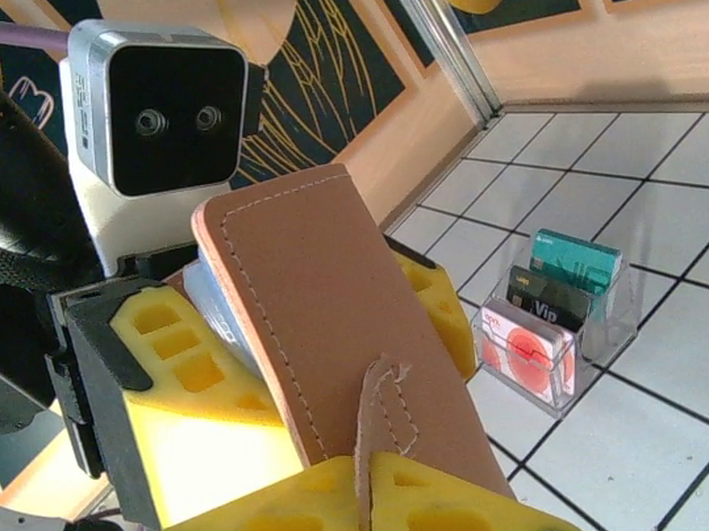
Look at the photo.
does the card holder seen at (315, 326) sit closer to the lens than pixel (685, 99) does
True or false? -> True.
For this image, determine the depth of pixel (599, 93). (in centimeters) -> 68.1
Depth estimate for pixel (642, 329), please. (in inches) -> 16.2
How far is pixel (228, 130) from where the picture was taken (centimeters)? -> 16.4
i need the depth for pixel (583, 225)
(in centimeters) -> 53.3
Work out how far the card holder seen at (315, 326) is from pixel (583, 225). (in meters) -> 0.503
